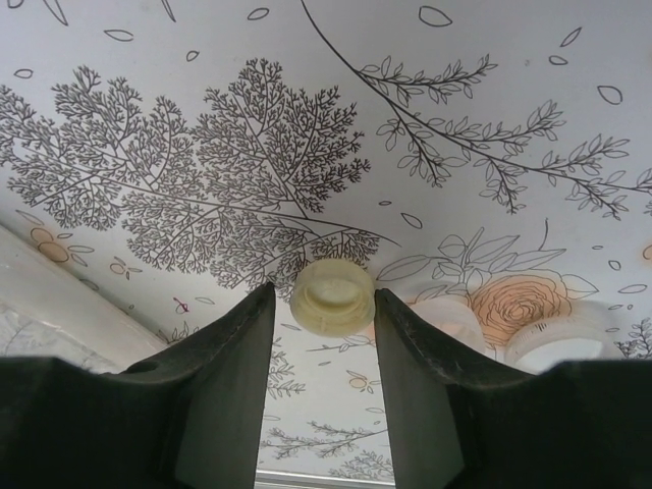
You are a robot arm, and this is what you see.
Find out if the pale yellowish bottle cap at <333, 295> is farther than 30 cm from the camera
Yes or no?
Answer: no
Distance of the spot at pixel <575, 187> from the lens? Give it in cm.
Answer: 12.2 cm
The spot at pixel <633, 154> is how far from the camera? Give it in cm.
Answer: 11.4 cm
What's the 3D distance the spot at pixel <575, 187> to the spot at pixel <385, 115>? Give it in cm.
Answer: 6.3 cm
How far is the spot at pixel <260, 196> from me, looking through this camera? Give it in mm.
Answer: 132 mm
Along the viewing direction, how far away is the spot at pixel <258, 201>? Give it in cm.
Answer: 13.3 cm
